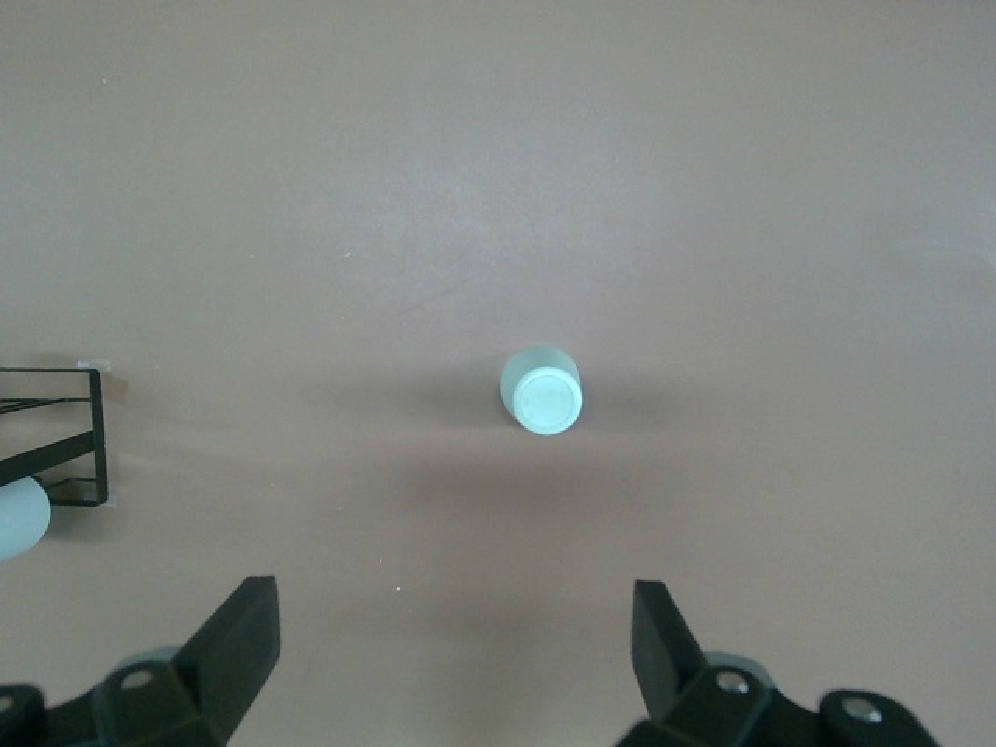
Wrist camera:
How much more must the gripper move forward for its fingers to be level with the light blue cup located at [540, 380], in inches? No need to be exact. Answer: 13 inches in the pointing direction.
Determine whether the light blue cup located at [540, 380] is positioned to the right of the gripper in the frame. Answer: yes
